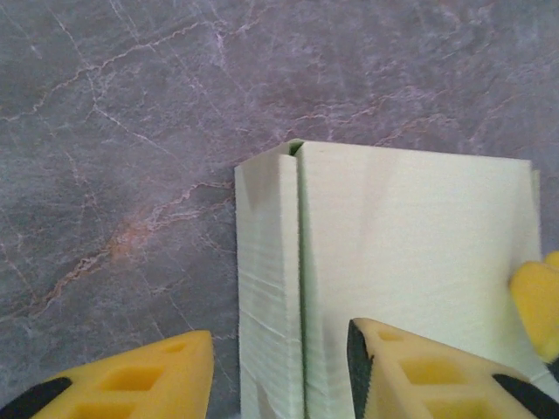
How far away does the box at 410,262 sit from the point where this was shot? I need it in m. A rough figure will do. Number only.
0.12
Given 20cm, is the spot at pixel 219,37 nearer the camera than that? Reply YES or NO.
YES
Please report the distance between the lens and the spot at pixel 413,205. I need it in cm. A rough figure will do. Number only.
12
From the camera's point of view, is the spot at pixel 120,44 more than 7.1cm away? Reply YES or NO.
YES
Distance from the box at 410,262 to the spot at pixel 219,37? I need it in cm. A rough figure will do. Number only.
11
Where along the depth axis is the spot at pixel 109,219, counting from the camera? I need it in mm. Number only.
115
